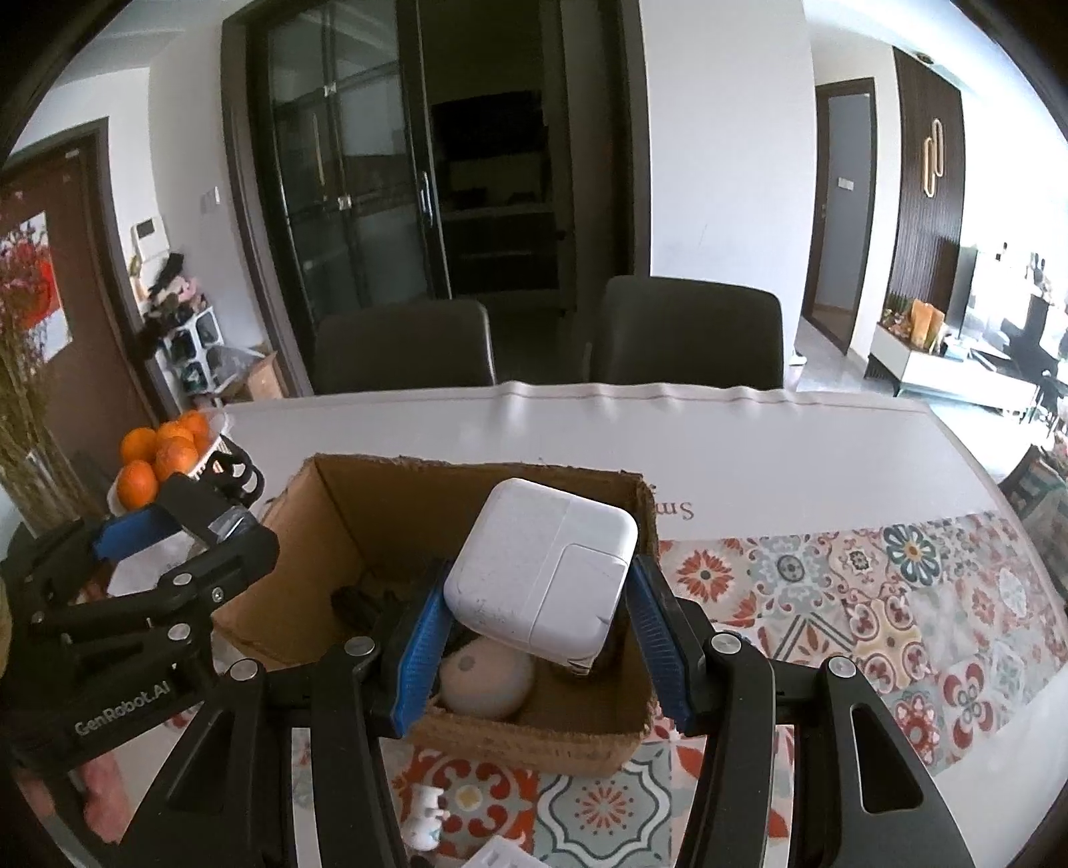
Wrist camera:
Q: What does the white charger block @ (539, 571) measure across?
A: About 4.1cm.
Q: Find which of the brown cardboard box @ (346, 517) and the white charger block @ (539, 571) lies farther from the camera.
A: The brown cardboard box.
